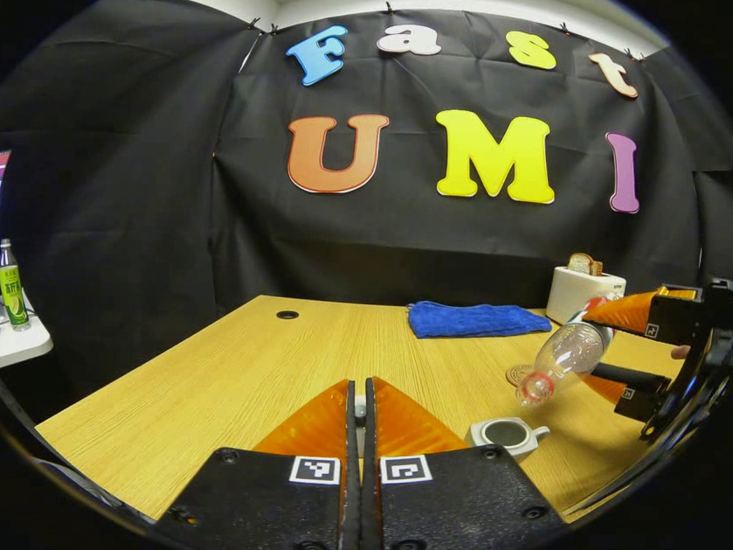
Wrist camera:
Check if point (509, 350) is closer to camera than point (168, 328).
yes

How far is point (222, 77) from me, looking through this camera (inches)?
22.4

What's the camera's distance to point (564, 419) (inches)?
8.6

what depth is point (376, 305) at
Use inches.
26.9

